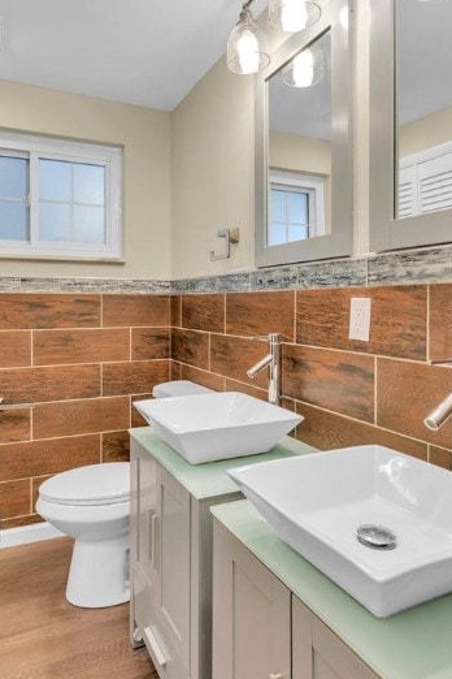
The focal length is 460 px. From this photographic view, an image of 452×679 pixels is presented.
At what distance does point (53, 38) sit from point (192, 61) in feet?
2.12

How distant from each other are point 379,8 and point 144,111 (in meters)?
1.74

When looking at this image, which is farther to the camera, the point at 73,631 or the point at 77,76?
the point at 77,76

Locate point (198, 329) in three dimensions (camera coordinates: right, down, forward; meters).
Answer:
(-0.15, -0.06, 2.36)

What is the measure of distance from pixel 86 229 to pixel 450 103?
6.67 ft

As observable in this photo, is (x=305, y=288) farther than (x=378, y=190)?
Yes

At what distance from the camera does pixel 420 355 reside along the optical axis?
117 cm

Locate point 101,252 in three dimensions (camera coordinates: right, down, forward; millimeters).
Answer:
(-729, -512, 2617)

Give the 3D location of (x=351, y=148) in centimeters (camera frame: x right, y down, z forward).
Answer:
(37, -57, 133)

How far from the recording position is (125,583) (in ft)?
6.56

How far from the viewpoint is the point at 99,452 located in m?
2.59

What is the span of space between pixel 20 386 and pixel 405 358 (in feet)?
6.34

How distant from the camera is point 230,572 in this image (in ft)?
3.17

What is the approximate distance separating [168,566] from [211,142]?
1.84 metres

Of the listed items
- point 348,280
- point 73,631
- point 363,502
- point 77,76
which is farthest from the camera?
point 77,76

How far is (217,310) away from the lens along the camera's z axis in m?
2.14

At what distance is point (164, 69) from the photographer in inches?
86.2

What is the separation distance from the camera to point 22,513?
95.2 inches

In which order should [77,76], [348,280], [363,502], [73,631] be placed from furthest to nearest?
1. [77,76]
2. [73,631]
3. [348,280]
4. [363,502]

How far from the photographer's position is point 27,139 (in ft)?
7.80

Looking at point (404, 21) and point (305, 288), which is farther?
point (305, 288)

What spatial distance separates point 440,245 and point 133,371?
6.27ft

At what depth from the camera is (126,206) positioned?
8.56 feet
